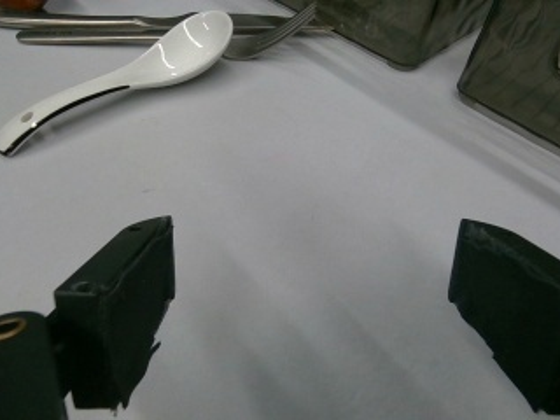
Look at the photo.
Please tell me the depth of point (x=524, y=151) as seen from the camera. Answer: Roughly 0.177 m.
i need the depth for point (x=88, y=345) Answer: Roughly 0.062 m.
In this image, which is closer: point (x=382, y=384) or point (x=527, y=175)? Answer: Point (x=382, y=384).
